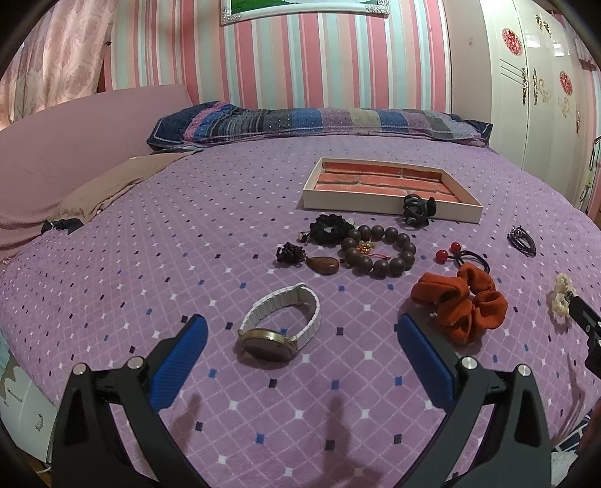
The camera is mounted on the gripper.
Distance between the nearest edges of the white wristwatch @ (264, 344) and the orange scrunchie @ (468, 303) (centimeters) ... 8
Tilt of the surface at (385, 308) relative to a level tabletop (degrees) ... 0
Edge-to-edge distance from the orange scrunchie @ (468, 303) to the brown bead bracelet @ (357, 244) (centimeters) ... 5
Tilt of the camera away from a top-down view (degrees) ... 56
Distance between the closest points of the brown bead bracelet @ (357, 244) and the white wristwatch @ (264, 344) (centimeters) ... 6
